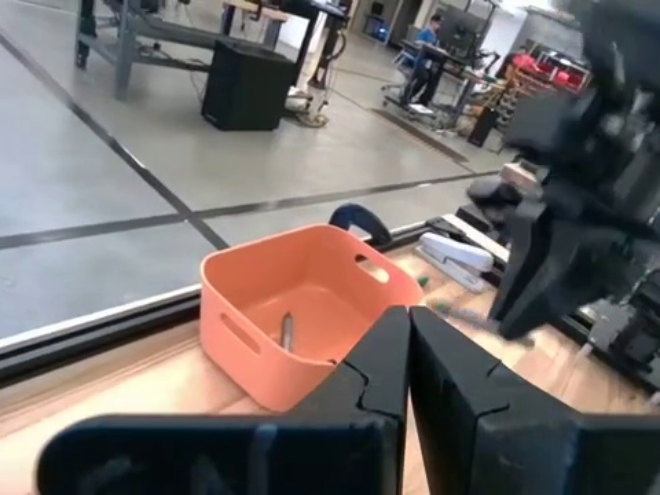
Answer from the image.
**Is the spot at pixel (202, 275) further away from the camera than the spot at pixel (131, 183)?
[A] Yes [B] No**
[B] No

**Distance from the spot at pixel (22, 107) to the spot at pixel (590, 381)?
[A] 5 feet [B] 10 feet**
[B] 10 feet

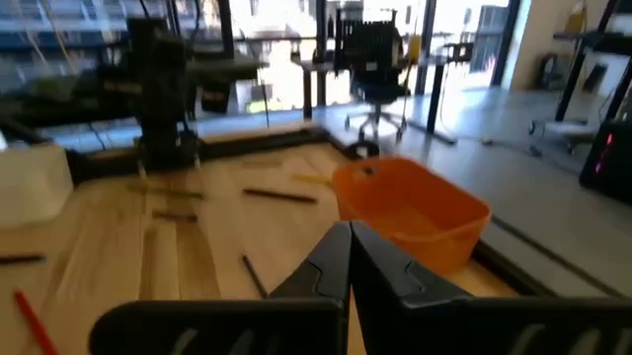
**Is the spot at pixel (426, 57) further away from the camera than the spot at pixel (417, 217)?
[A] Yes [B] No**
[A] Yes

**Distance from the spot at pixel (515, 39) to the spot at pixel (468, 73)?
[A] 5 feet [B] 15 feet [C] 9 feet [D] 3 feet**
[D] 3 feet

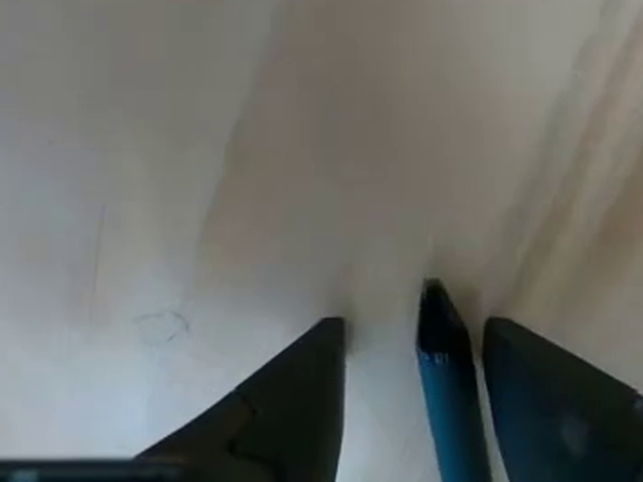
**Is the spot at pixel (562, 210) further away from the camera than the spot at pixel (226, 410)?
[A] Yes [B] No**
[A] Yes

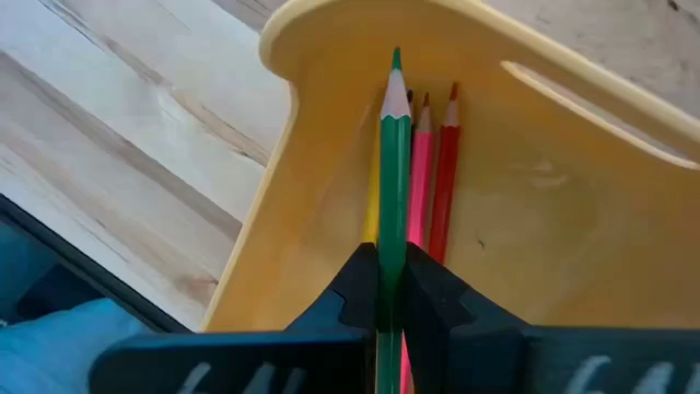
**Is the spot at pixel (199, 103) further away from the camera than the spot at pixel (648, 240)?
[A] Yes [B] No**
[A] Yes

